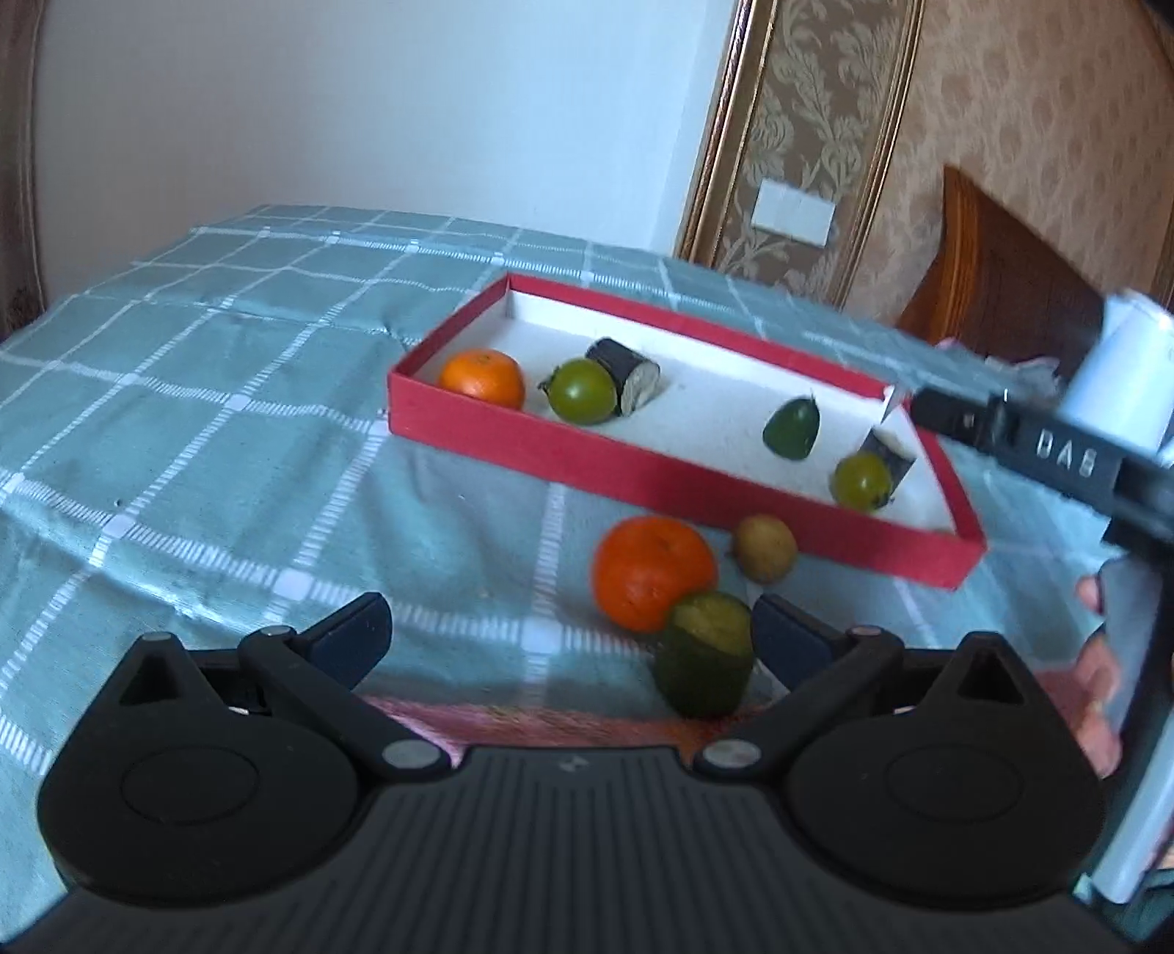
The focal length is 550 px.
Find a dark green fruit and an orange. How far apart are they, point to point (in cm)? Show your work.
Dark green fruit: pixel (704, 654), depth ≈ 15.2 cm
Orange: pixel (652, 571), depth ≈ 17.5 cm
Difference in the image plane ≈ 2.5 cm
Depth difference = 17.5 − 15.2 = 2.3 cm
Distance = √(difference in the image plane² + depth difference²) = √(2.5² + 2.3²) = 3.4 cm
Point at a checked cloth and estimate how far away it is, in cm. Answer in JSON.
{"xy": [220, 412], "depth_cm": 24.1}
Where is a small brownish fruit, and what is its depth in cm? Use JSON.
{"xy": [765, 548], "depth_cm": 21.0}
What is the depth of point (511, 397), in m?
0.25
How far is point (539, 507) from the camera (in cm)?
23.4
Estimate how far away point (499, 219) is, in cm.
84.6
